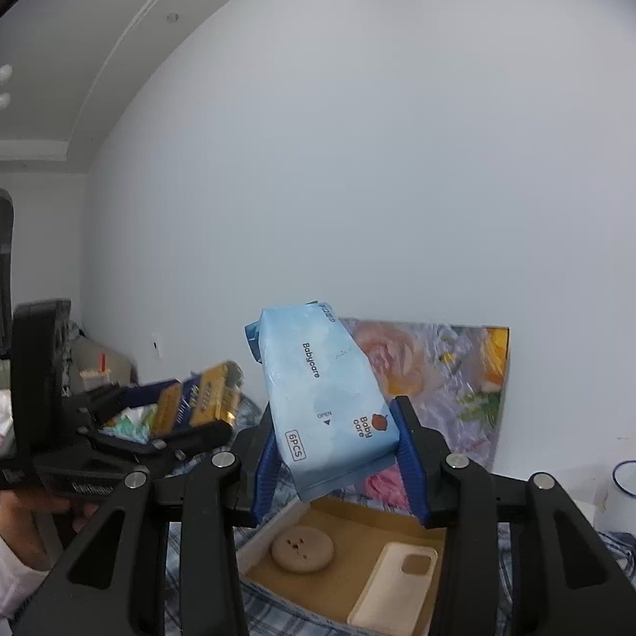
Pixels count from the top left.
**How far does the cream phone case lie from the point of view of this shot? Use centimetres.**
27.5 cm.

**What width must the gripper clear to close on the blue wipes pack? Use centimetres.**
3.8 cm.

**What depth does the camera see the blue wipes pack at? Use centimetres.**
9.4 cm.

